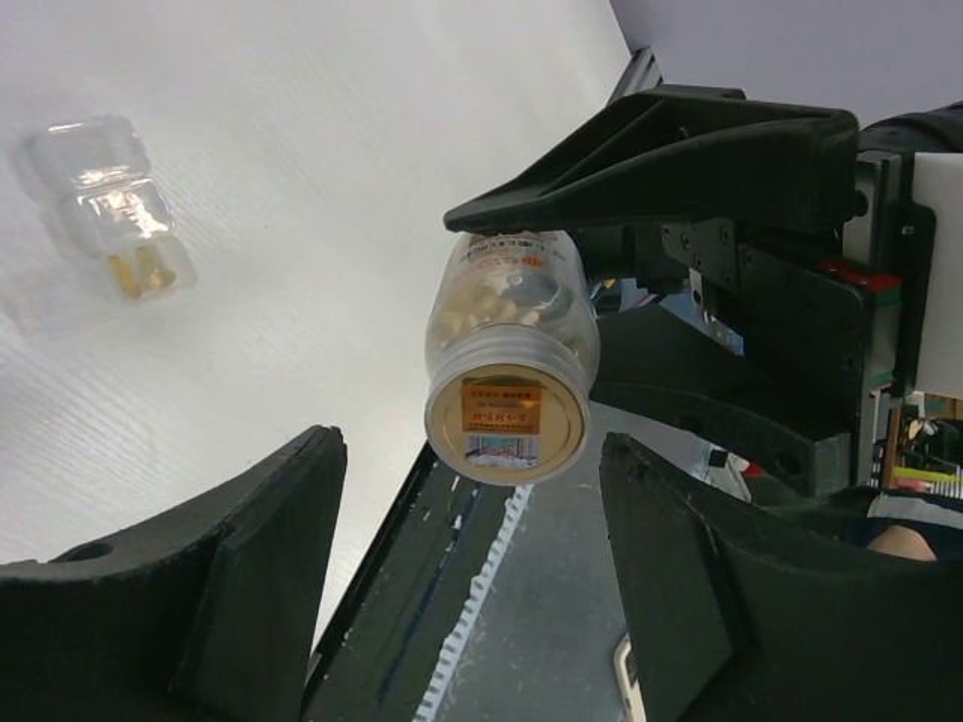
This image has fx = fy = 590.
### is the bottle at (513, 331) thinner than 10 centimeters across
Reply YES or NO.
YES

